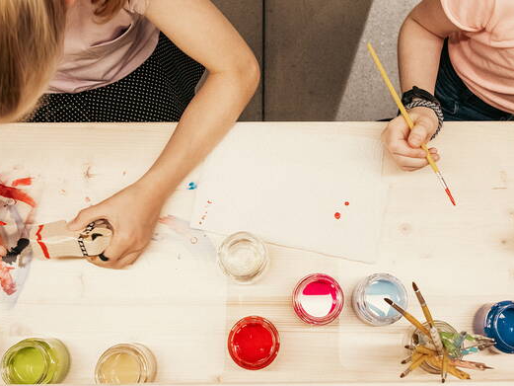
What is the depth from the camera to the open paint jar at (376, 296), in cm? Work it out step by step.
Opposite edges: (351, 299), (408, 299)
Real span across the line of sight ≈ 7.6 cm
Span in pixels = 408 − 351 = 57 px
Focal length ≈ 470 px
Distance from the camera = focal length × real span / span in pixels = 470 × 7.6 / 57 = 62.7 cm
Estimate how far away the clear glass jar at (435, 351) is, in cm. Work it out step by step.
Opposite edges: (405, 347), (461, 347)
Real span across the line of sight ≈ 7.1 cm
Span in pixels = 461 − 405 = 56 px
Distance from the camera = focal length × real span / span in pixels = 470 × 7.1 / 56 = 59.6 cm
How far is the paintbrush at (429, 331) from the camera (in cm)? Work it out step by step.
Opposite edges: (414, 281), (445, 380)
Real span across the line of sight ≈ 11.4 cm
Span in pixels = √((445 − 414)² + (380 − 281)²) = 104 px
Distance from the camera = focal length × real span / span in pixels = 470 × 11.4 / 104 = 51.5 cm
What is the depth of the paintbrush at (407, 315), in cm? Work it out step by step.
Opposite edges: (386, 297), (431, 337)
Real span across the line of sight ≈ 6.7 cm
Span in pixels = √((431 − 386)² + (337 − 297)²) = 60 px
Distance from the camera = focal length × real span / span in pixels = 470 × 6.7 / 60 = 52.5 cm
